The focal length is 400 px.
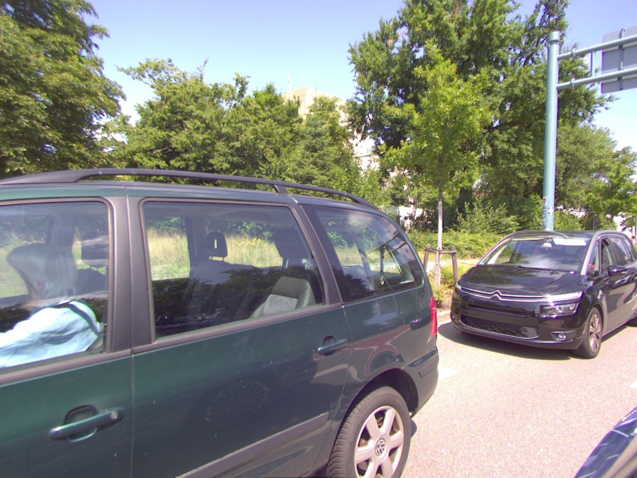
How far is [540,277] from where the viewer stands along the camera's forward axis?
5.22 m

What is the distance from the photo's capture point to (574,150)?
106 feet

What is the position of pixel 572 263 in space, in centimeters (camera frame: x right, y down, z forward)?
(411, 39, 655)

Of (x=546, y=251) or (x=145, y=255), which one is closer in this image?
(x=145, y=255)

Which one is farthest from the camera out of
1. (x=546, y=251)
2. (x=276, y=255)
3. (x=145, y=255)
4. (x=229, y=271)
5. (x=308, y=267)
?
(x=546, y=251)

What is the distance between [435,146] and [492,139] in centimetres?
1771

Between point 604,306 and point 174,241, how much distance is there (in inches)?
228

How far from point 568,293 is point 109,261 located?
5.05 meters

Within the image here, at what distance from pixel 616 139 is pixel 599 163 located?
585 inches

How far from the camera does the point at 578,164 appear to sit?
106ft

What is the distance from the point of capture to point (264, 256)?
7.22ft

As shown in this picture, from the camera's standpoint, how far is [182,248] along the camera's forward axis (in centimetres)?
163

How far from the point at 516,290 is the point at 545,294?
13.5 inches

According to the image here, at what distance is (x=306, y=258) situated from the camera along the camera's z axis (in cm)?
378

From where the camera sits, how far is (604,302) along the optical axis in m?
5.37

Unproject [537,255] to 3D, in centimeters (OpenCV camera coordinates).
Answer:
(378, 28, 698)

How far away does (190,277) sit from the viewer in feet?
10.1

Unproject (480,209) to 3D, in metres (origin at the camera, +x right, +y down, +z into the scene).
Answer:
(9.86, -1.75, 24.44)

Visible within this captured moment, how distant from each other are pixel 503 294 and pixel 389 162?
4.55 m

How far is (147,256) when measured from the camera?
5.41ft

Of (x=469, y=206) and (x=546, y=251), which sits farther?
(x=469, y=206)

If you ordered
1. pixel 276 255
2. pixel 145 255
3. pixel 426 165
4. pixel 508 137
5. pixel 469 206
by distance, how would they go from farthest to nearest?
pixel 469 206 → pixel 508 137 → pixel 426 165 → pixel 276 255 → pixel 145 255

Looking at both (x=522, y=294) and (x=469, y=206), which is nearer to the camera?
(x=522, y=294)
